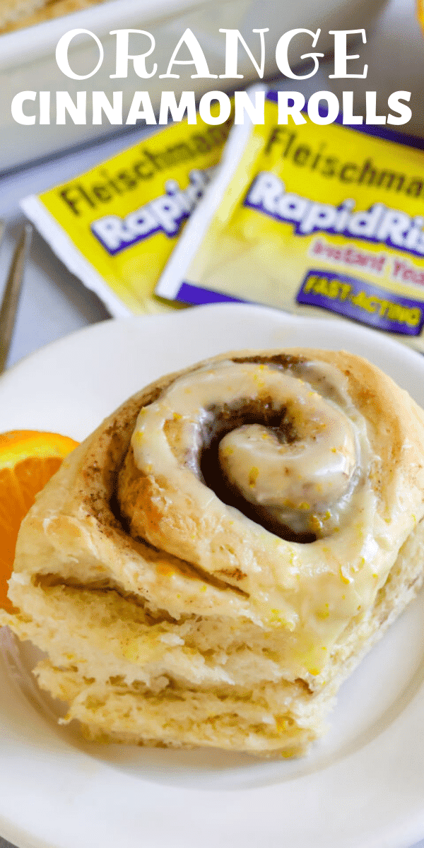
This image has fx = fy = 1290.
Tell me how far into the scene the yeast packet seen at (130, 212) sits, measured from the camera. Use a full sentence. Answer: Looking through the camera, the yeast packet seen at (130, 212) is about 399 millimeters away.
